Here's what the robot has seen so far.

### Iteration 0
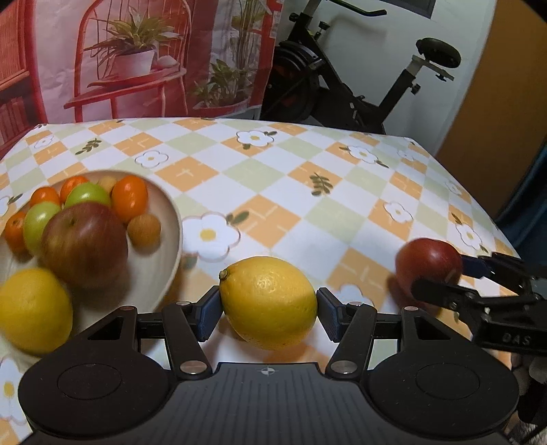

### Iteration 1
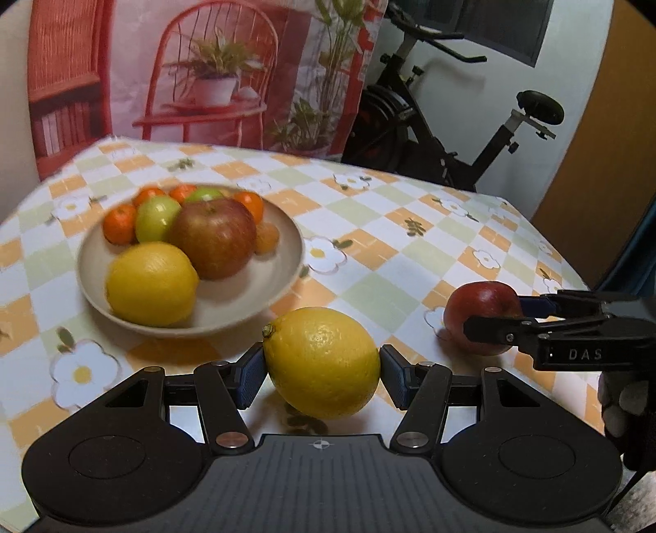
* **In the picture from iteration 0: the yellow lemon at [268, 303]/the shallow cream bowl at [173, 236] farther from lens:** the shallow cream bowl
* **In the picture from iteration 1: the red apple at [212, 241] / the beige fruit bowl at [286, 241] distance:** 88 mm
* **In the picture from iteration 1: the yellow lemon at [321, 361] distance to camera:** 124 mm
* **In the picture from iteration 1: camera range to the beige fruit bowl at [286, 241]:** 274 mm
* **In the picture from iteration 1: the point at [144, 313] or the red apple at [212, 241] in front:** the point at [144, 313]
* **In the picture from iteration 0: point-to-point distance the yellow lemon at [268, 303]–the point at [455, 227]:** 332 mm
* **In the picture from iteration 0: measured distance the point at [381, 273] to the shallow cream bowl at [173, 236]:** 189 mm
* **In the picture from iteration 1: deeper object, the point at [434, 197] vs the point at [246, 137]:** the point at [246, 137]
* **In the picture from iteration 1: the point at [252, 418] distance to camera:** 165 mm
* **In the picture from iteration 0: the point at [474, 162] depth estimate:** 607 mm
